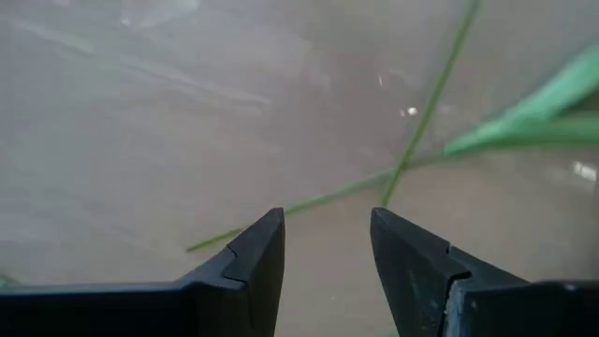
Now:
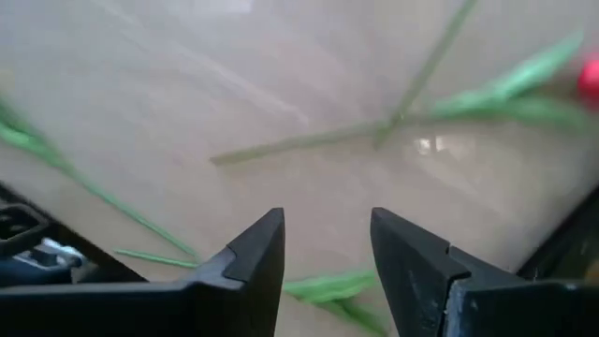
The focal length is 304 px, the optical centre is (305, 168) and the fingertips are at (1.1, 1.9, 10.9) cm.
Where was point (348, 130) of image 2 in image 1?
[345, 187]
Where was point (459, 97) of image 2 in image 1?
[472, 130]
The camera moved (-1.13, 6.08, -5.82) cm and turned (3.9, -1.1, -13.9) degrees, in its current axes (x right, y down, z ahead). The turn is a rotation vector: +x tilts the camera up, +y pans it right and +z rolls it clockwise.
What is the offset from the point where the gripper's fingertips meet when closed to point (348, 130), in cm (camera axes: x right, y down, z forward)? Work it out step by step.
Match in image 1: (345, 187)
Lens distortion: small
With the camera's turn undone = (345, 187) rotated by (-3.9, 1.1, 13.9) degrees = (343, 218)
Shift in y = 218 - 130 = 88 px
Pixels from centre = 218 - 168 = 50 px
Depth = (focal length * move down - pixels from centre * move ahead) / shift = (304 * 6.08 - 50 * (-5.82)) / 88 = (1848.32 - (-291)) / 88 = 2139.32 / 88 = 24.3 cm
Right of the camera = (x - centre x) * depth / focal length = (348 - 305) * 24.3 / 304 = 3.4 cm
Down from the camera = (y - centre y) * depth / focal length = (130 - 168) * 24.3 / 304 = -3.0 cm
Offset = (right, down, depth) - fingertips = (3.4, -3.0, 24.3) - (1.1, 1.9, 10.9) = (2.3, -4.9, 13.4) cm
Between the fingers? no
